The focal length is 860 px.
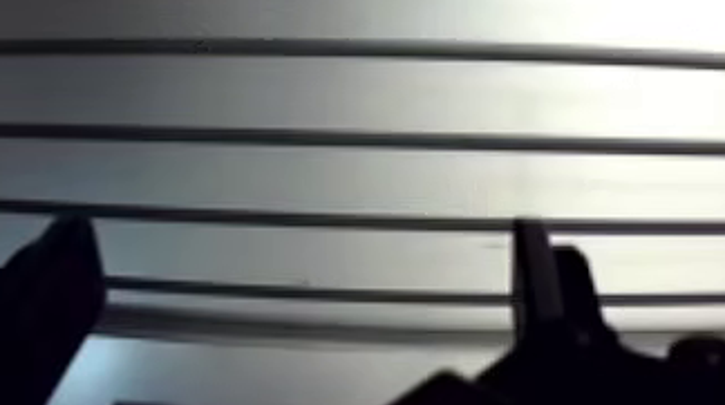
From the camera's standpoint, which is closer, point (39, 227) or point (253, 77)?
point (253, 77)

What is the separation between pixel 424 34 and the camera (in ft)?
1.36

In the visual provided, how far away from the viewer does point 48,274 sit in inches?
6.00

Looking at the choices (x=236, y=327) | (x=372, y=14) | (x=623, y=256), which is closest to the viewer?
(x=372, y=14)

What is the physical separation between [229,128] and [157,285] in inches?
4.75

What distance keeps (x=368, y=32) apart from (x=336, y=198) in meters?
0.10

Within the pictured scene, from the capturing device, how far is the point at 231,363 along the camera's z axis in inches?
20.22

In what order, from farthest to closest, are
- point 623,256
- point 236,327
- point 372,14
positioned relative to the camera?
point 236,327, point 623,256, point 372,14

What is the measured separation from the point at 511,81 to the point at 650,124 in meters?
0.08

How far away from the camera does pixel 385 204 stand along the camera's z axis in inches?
18.25

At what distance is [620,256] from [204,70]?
0.25 m

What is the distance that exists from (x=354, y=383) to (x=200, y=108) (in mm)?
191

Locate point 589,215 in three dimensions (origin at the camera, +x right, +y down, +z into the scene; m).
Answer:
(0.124, 0.008, 0.458)

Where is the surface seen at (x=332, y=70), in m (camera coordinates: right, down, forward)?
(-0.015, -0.066, 0.427)

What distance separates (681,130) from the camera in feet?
1.40

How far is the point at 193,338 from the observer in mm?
508

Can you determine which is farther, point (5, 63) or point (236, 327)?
point (236, 327)

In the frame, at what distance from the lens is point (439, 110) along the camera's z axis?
43.4 cm

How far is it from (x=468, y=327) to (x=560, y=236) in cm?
8.0

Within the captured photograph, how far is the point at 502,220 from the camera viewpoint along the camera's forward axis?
46.7cm

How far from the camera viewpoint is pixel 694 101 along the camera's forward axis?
16.47 inches

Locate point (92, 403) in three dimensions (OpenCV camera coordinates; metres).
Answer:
(-0.182, 0.136, 0.546)

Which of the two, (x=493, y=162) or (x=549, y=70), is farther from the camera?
(x=493, y=162)
